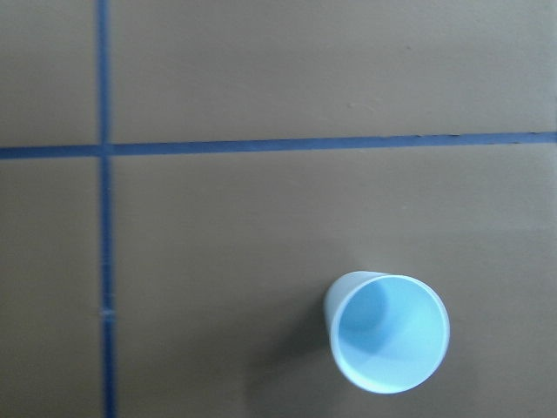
> What distance separates the surface at column 397, row 118 from the camera?
A: 351 mm B: 146 mm C: 227 mm
A: 351 mm
> What distance separates the surface at column 139, row 295 from the camera?
A: 335 mm B: 730 mm
A: 335 mm
> What distance separates the surface at column 106, row 399 from the camera?
A: 198 mm B: 332 mm
B: 332 mm
> What distance separates the surface at column 406, row 205 from the camera?
A: 351 mm B: 663 mm
A: 351 mm
> What distance separates the surface at column 164, row 349 from the camera?
A: 696 mm B: 336 mm
B: 336 mm
> What distance separates the surface at column 143, row 247 from the camera?
A: 204 mm B: 125 mm C: 549 mm D: 335 mm
D: 335 mm
